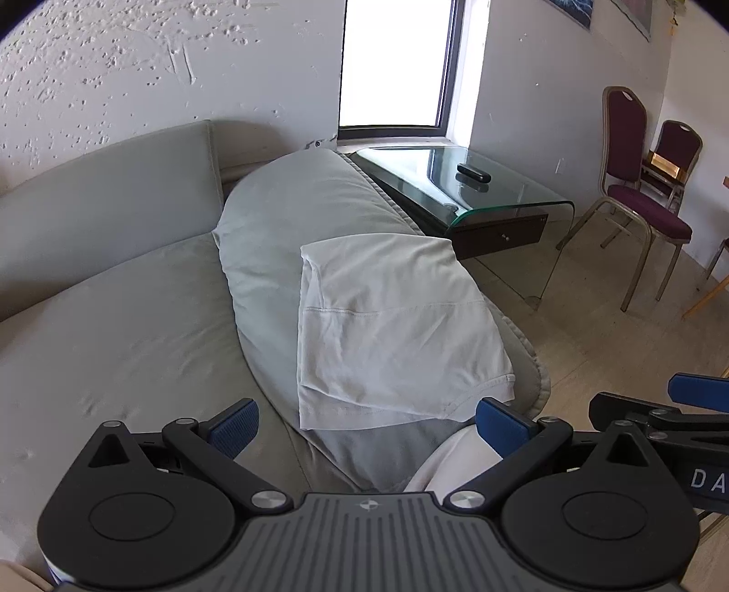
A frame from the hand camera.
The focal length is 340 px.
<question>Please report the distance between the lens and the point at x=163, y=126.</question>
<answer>About 23.8 inches.</answer>
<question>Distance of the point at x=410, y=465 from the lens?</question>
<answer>About 12.6 inches.</answer>
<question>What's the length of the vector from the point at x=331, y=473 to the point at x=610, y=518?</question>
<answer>About 13.4 inches.</answer>
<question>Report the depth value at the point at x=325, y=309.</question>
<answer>About 14.3 inches.</answer>
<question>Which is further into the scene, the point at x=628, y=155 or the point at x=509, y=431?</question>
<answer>The point at x=628, y=155.</answer>
